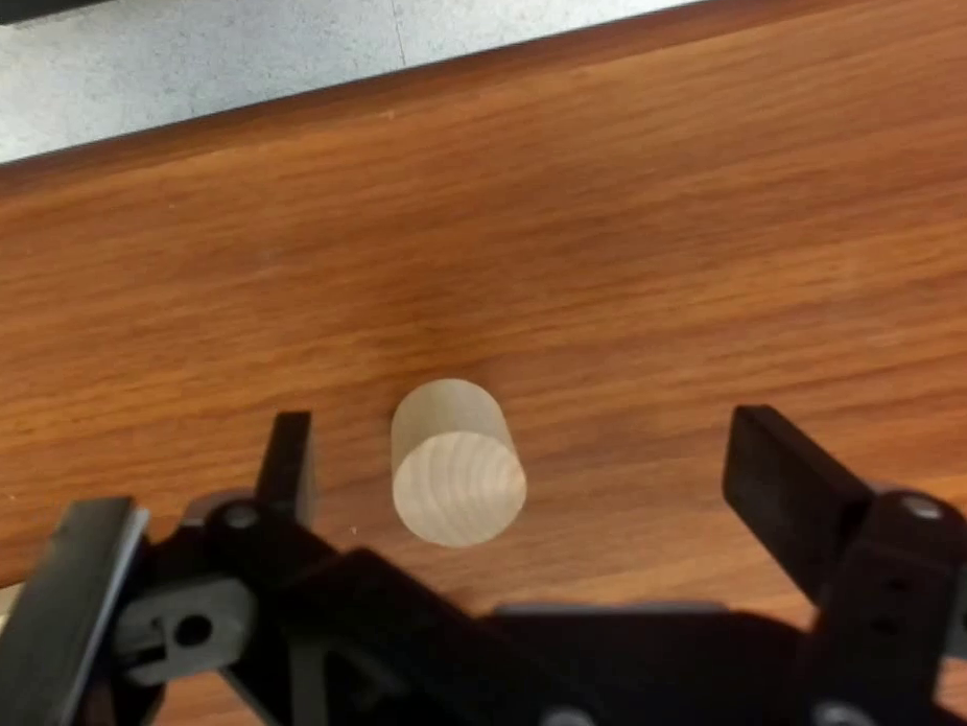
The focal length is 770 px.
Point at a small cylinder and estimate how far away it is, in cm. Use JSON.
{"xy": [458, 470], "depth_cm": 15.8}
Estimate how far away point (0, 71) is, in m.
0.882
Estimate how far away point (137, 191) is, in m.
0.176
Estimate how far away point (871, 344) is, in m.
0.188
